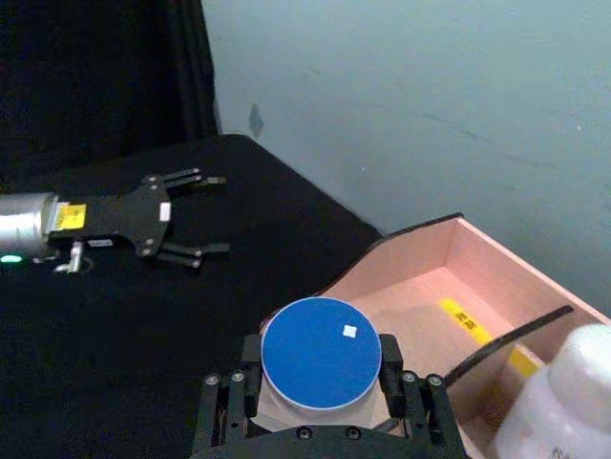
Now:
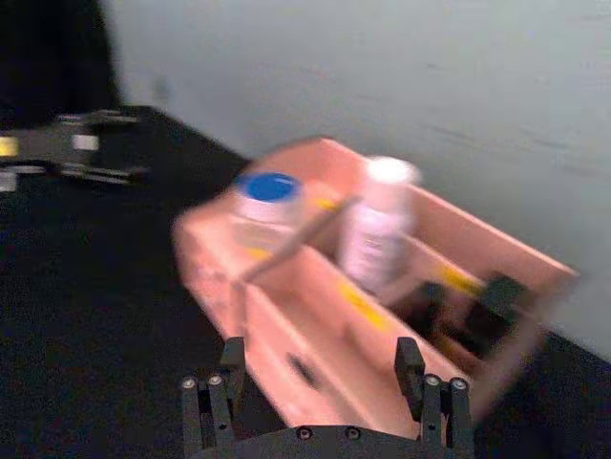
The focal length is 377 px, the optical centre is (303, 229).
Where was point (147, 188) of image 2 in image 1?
[230, 241]
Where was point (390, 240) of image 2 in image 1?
out of view
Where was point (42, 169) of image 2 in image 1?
[115, 243]
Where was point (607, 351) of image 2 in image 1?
out of view
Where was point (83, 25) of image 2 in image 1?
[182, 53]
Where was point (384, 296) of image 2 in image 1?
out of view
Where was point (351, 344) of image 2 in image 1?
out of view
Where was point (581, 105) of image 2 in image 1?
out of view
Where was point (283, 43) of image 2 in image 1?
[400, 81]
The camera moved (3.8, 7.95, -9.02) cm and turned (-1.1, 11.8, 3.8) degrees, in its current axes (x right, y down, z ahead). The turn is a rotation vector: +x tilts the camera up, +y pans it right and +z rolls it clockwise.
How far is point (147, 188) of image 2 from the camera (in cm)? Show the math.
In image 1: (230, 241)
Lens distortion: small
With the camera's turn undone = (230, 241) rotated by (1.1, -11.8, -3.8) degrees = (146, 242)
Disparity in y = 242 − 188 = 54 px
Pixels from centre = 242 − 229 = 13 px
Depth = (focal length × move down − pixels from centre × move ahead) ÷ disparity = (377 × 7.95 − 13 × (-9.02)) ÷ 54 = (2997.15 − (-117.26)) ÷ 54 = 3114.41 ÷ 54 = 57.7 cm
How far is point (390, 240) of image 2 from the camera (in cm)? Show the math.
In image 1: out of view, so can't triangulate
Depth by eye ≈ 26.4 cm
